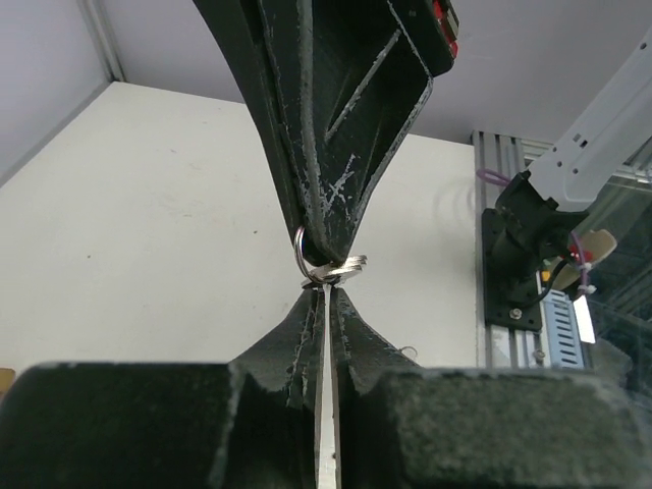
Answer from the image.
Prompt: Point (357, 272) vs point (121, 281), which is nearer the lens?
Response: point (357, 272)

Prompt: Point (525, 220) vs point (556, 39), which is nearer the lens?
Response: point (525, 220)

Prompt: Depth estimate for point (586, 263), please. Use cm.
Response: 54.8

Prompt: Distance of point (504, 239) from the lens? Use cm.
Response: 50.6

Prompt: Estimate depth: point (485, 276). Use cm.
Response: 53.3

